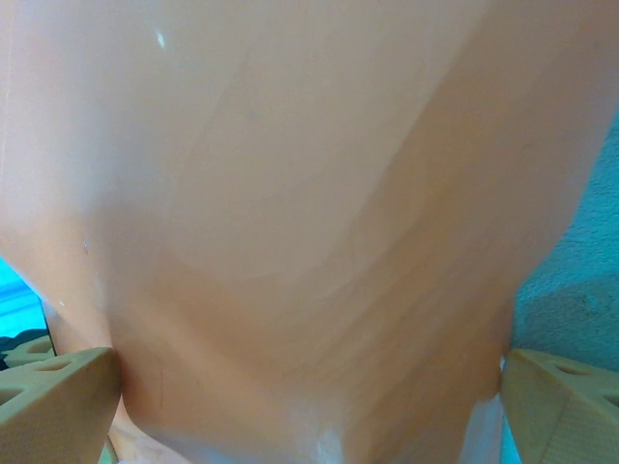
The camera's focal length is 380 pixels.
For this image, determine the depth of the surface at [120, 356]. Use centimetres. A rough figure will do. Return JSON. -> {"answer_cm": 10}
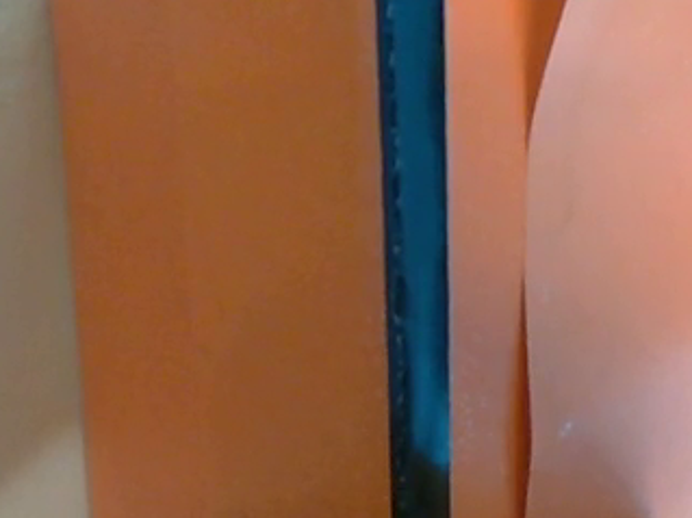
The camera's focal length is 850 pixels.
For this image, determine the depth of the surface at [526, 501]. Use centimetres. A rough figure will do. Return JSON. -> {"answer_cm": 7}
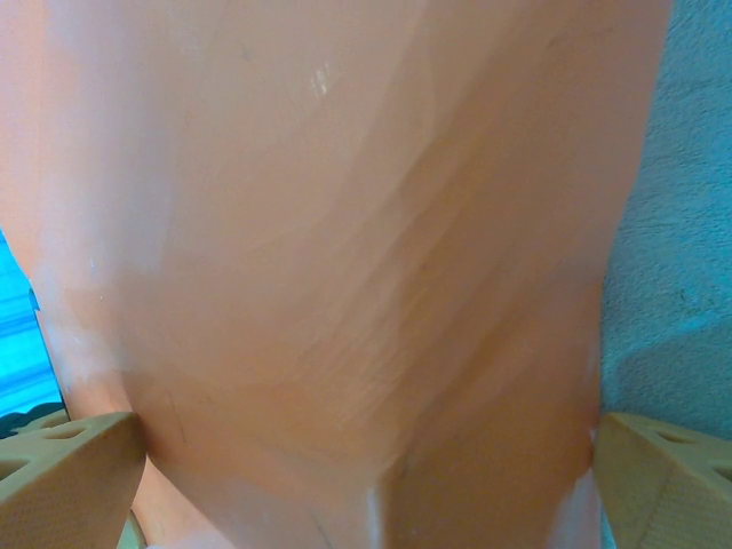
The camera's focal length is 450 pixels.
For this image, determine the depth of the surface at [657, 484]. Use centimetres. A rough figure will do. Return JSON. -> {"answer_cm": 7}
